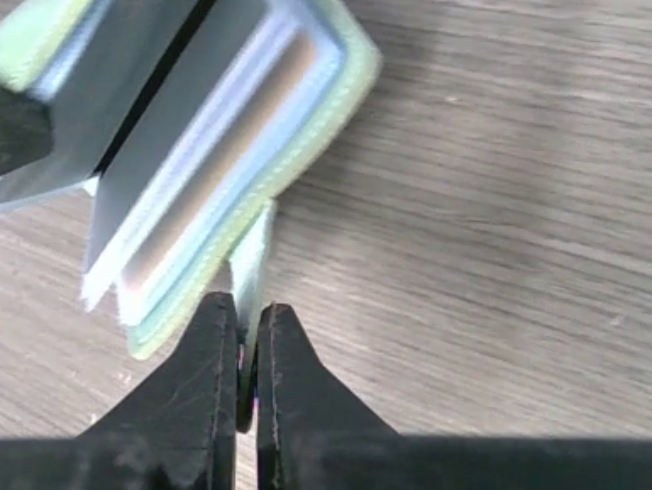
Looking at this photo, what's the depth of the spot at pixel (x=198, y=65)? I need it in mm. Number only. 179
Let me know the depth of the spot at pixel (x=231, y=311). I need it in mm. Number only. 133
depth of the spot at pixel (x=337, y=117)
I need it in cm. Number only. 15.8
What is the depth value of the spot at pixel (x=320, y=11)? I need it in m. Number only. 0.163
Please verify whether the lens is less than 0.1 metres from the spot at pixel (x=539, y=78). No.
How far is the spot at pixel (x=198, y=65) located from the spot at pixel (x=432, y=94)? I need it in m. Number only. 0.060
